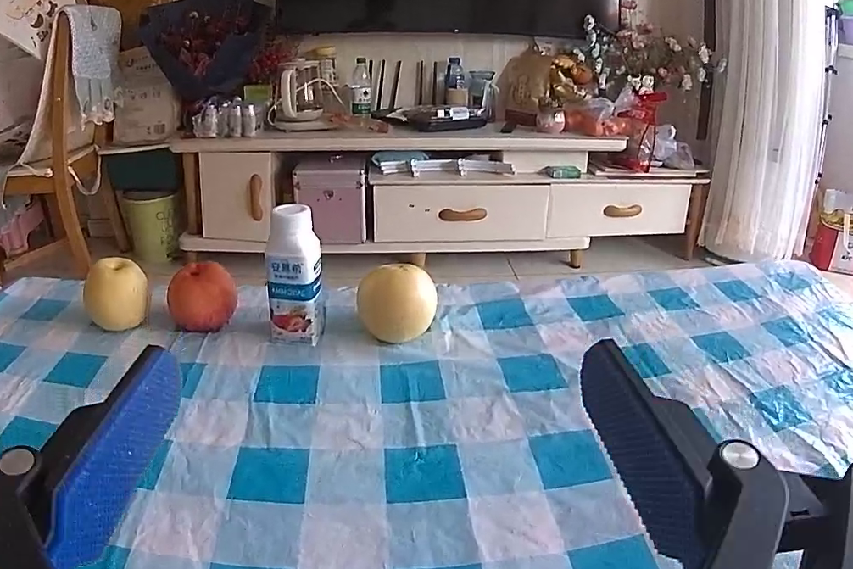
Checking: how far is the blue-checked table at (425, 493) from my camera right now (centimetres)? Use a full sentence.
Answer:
In camera coordinates, the blue-checked table at (425, 493) has a depth of 31.6 centimetres.
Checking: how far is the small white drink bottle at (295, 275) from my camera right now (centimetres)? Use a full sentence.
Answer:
In camera coordinates, the small white drink bottle at (295, 275) has a depth of 47.7 centimetres.
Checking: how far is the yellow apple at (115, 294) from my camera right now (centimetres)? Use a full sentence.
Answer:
In camera coordinates, the yellow apple at (115, 294) has a depth of 48.5 centimetres.
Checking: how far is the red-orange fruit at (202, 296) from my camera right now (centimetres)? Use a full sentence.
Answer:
In camera coordinates, the red-orange fruit at (202, 296) has a depth of 49.9 centimetres.
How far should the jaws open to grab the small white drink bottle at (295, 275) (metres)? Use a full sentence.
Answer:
From the image, the width of the small white drink bottle at (295, 275) is estimated at 0.051 metres.
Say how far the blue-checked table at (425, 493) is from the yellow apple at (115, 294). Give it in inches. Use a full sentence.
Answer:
The direct distance between the blue-checked table at (425, 493) and the yellow apple at (115, 294) works out to 14.4 inches.
